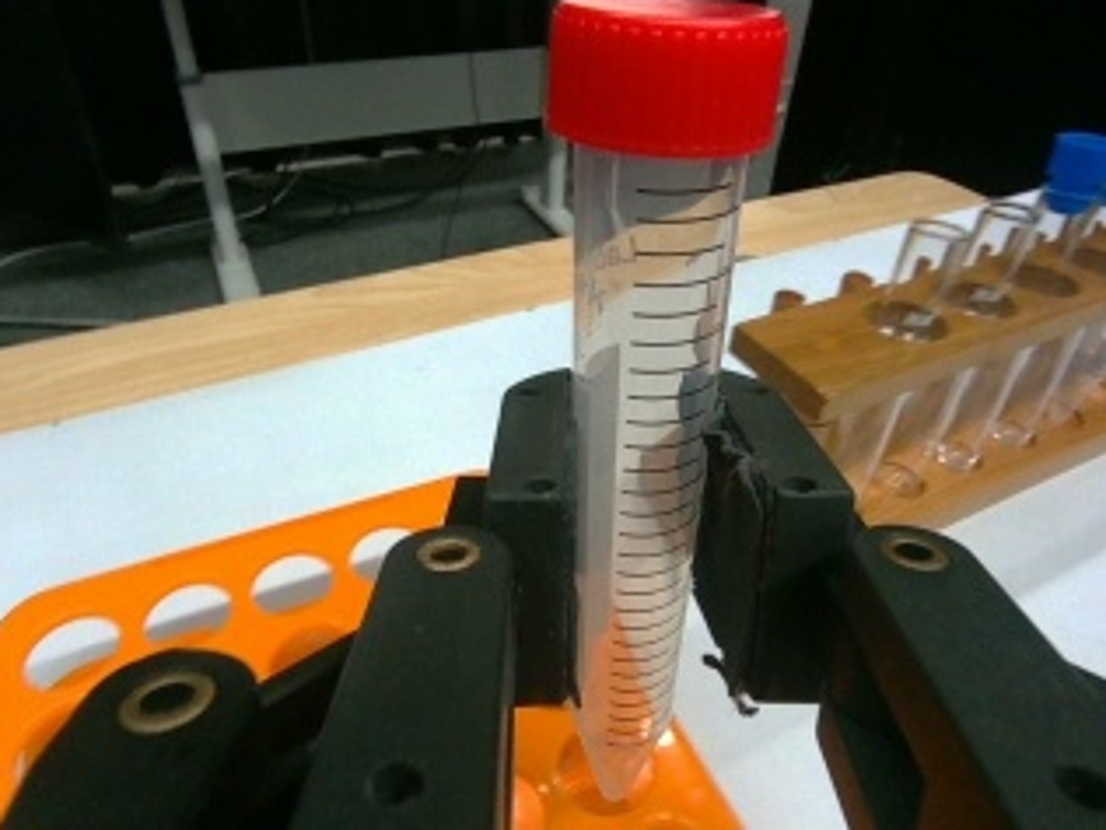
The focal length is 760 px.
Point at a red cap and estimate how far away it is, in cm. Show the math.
Location: (663, 61)
Edges: (552, 68), (779, 84)
Span in pixels = sqrt((779 - 552)**2 + (84 - 68)**2) = 228 px
Real span ~ 1.8 cm
Distance from the camera = focal length * real span / span in pixels = 760 * 1.8 / 228 = 6.0 cm
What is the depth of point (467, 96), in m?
1.68
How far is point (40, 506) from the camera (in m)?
0.25
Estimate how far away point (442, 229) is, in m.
1.84
